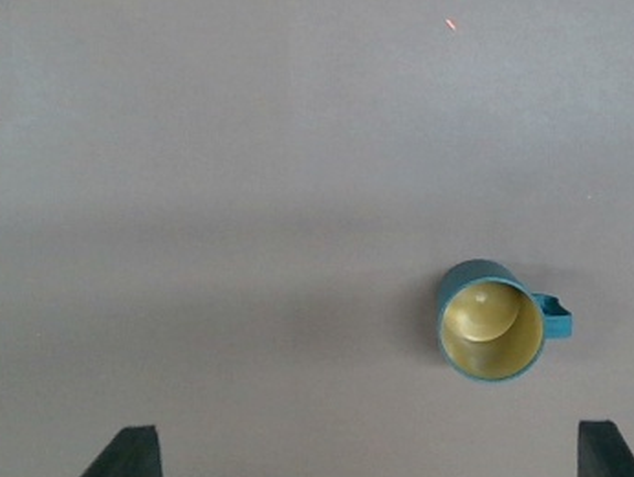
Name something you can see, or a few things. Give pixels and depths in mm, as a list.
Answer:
- cup (490, 323): 619 mm

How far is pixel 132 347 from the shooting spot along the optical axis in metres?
0.68

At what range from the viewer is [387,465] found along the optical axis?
0.66 metres

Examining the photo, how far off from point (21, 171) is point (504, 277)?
43.4 cm

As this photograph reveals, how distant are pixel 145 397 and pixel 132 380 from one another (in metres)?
0.02

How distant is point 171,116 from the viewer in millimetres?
641

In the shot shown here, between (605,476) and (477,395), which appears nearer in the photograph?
(605,476)

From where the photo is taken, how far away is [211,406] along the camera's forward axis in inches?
26.56

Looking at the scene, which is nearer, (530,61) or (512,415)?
(530,61)

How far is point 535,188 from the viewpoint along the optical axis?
605 millimetres

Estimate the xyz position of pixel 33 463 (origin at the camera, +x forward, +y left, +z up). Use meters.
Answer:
(0.706, 0.255, -0.203)

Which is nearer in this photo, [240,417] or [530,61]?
[530,61]

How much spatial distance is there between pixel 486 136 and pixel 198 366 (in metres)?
0.33

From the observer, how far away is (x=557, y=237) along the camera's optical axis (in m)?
0.61

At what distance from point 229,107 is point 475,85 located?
0.709 ft

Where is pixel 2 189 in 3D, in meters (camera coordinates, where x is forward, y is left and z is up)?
(0.671, 0.277, 0.045)

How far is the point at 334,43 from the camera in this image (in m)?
0.61

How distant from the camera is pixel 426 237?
2.051 ft
